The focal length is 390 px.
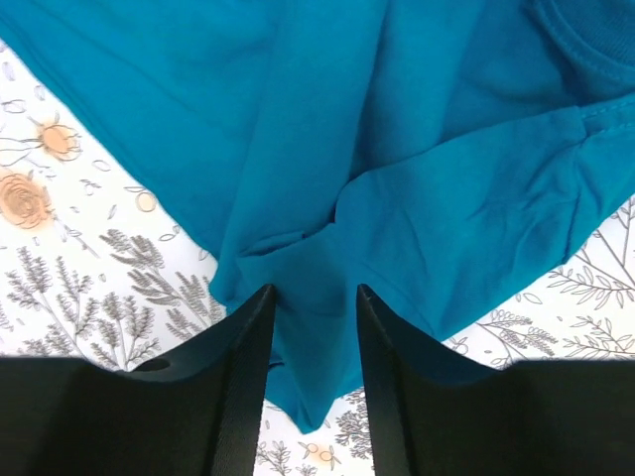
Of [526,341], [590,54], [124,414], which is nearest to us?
[124,414]

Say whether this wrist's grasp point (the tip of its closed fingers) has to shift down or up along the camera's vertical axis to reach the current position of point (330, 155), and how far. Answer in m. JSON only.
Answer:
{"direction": "up", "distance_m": 0.051}

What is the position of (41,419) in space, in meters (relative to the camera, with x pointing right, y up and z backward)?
(-0.022, -0.014, -0.031)

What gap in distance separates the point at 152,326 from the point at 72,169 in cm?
8.5

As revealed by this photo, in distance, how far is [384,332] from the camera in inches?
3.75

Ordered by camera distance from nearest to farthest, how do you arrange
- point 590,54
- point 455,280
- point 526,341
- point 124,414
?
point 124,414 → point 590,54 → point 455,280 → point 526,341

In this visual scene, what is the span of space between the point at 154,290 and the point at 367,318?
0.125 meters

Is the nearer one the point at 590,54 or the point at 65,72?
the point at 590,54

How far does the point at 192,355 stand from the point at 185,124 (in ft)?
0.388

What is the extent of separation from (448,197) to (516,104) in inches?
1.62

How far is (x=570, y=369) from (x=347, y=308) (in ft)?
0.415

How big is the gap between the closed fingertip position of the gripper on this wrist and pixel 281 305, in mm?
15

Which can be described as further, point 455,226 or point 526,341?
point 526,341

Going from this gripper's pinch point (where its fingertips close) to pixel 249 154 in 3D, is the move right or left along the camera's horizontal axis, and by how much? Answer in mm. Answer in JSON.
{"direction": "left", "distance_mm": 24}

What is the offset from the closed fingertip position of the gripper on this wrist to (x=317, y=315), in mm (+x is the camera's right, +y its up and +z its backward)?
(1, -10, -7)

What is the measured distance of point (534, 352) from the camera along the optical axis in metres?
0.182

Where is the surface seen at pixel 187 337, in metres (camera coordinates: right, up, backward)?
(-0.067, -0.049, -0.200)

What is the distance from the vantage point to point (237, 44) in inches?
6.08

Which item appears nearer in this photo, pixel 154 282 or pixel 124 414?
pixel 124 414

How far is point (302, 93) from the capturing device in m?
0.132

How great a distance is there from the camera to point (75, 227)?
18.8cm

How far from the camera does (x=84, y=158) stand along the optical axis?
177 millimetres

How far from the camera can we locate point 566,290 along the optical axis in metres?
0.171

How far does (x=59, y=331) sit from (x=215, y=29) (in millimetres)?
175

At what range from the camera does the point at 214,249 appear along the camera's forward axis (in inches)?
7.16

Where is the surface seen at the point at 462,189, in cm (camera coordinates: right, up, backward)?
(5.4, 1.9, -14.4)

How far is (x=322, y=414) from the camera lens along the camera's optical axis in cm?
18.3
